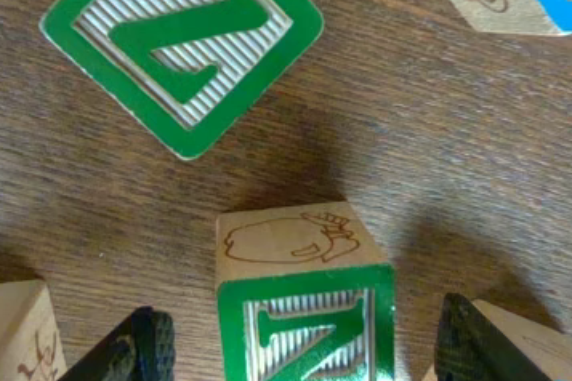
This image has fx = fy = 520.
In the horizontal range covered by the block located at 305,287 and the green-faced cube located at 183,21, is the green-faced cube located at 183,21 at the left or right end?
Left
Which of the green-faced cube located at 183,21 or the block located at 305,287 would come nearer the other if slid leftward in the camera's view?
The block
